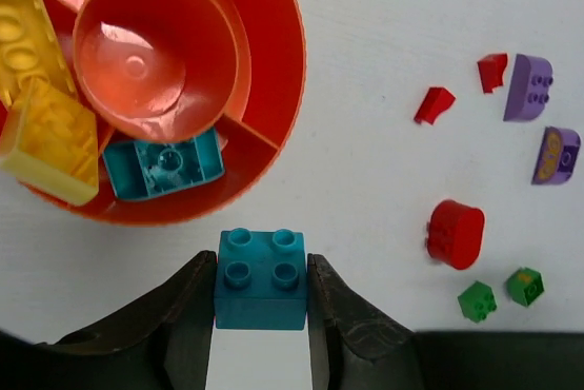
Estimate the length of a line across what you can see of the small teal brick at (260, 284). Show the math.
Physical size ≈ 3.4 cm
Opposite edges: (260, 232), (260, 329)
Apparent size = 329 - 232 = 97 px
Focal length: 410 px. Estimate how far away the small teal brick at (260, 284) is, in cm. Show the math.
Depth = focal length × physical size / apparent size = 410 × 3.4 / 97 = 14.4 cm
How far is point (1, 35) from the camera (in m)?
0.156
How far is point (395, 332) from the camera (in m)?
0.078
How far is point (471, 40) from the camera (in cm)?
36.5
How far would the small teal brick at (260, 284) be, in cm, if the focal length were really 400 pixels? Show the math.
Depth = focal length × physical size / apparent size = 400 × 3.4 / 97 = 14.0 cm
